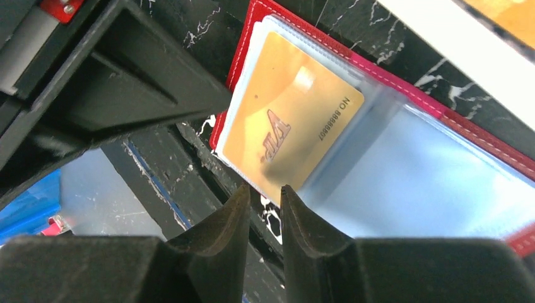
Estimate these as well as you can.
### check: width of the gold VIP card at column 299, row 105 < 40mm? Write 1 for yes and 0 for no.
0

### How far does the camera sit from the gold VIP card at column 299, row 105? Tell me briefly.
Depth: 133mm.

